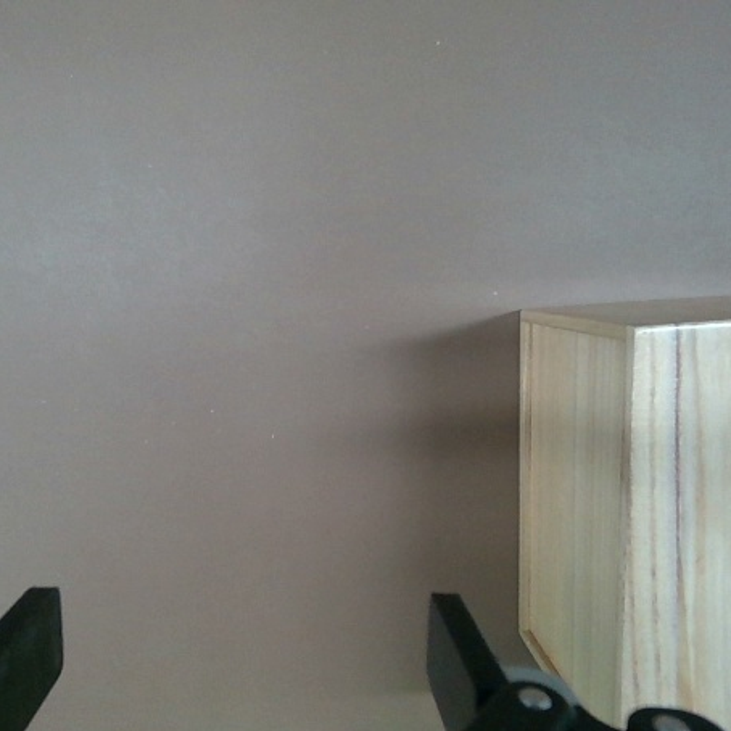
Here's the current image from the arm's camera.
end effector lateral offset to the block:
255 mm to the right
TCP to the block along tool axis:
248 mm
